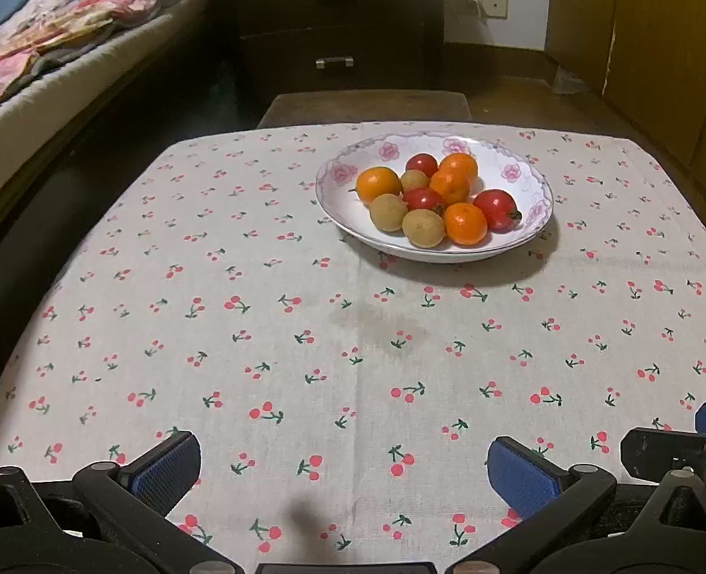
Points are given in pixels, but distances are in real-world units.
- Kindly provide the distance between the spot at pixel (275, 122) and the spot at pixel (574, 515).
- Around 580 mm.
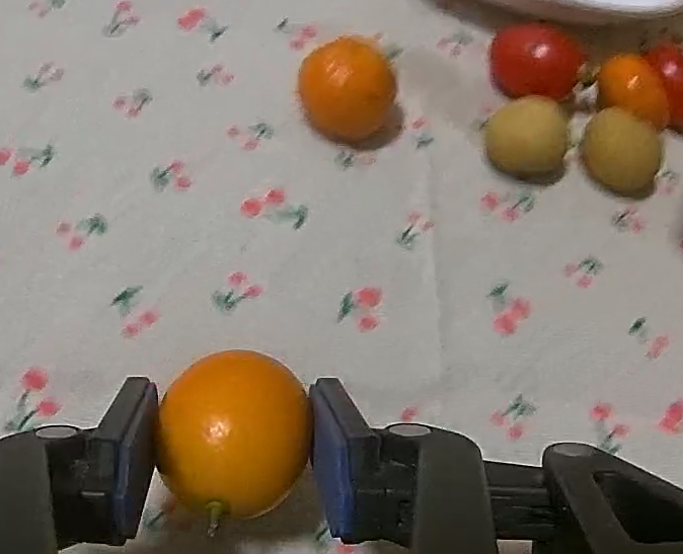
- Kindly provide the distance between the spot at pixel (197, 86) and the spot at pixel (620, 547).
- Around 222 mm.
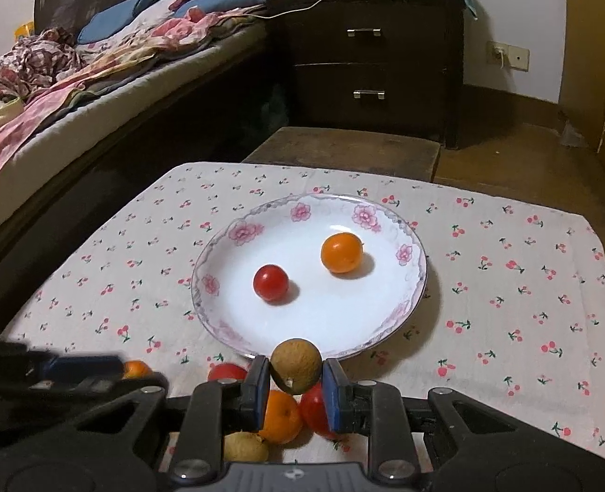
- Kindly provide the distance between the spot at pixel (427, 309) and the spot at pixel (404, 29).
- Around 886 mm.
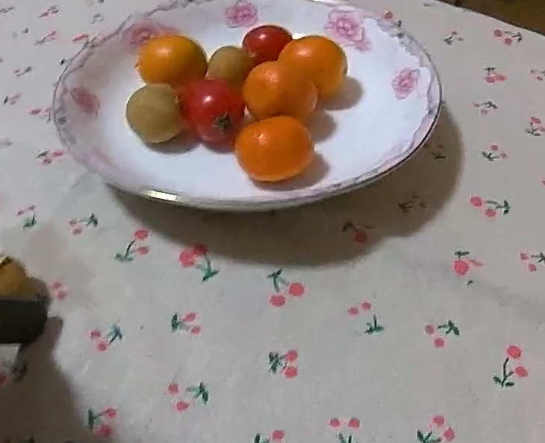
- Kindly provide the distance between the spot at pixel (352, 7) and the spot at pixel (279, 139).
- Around 127 mm.
